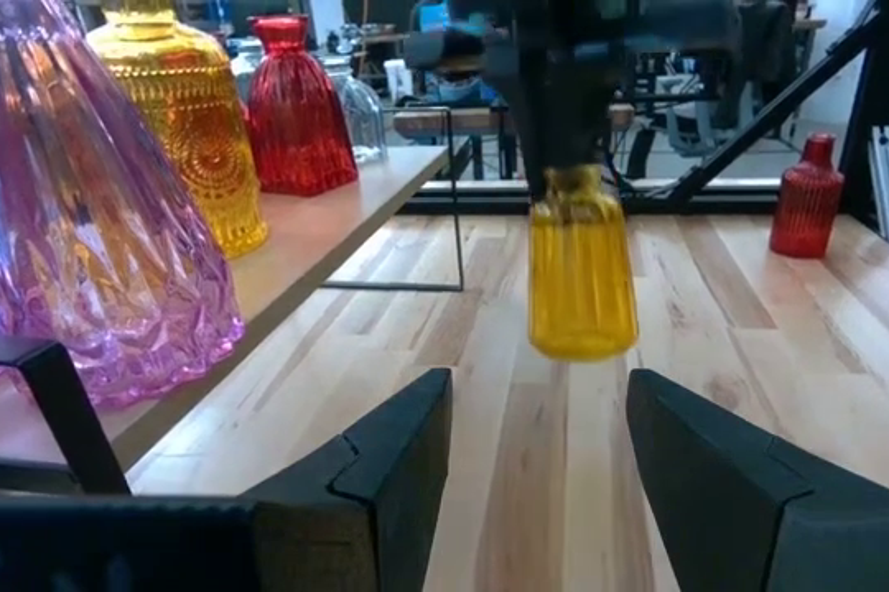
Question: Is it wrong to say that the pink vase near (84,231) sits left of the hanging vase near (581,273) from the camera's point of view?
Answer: no

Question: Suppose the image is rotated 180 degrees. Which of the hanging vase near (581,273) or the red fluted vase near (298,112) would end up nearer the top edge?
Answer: the hanging vase

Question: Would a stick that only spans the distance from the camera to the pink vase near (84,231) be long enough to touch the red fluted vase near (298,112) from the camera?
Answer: no

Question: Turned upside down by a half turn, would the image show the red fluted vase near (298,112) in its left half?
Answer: no

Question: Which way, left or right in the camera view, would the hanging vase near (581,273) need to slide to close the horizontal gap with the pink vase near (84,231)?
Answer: left

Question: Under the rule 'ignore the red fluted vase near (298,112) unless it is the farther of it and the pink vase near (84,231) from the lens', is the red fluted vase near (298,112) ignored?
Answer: no

